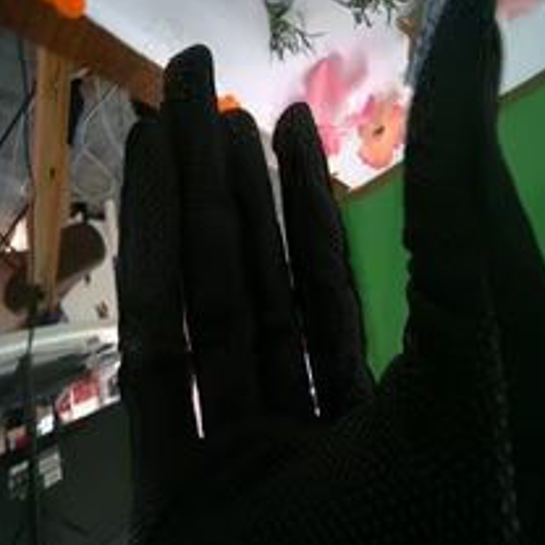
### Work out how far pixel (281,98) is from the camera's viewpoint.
23.3 centimeters.

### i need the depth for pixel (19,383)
51.0 centimeters.

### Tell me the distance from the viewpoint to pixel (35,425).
The camera is 51.7 centimeters from pixel (35,425).

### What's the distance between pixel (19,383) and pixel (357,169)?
Looks like 60.1 centimeters.

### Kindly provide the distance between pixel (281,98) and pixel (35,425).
About 56.2 centimeters, straight-line.

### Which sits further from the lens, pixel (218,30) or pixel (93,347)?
My answer is pixel (93,347).

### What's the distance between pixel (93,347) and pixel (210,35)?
They're about 58.3 centimeters apart.

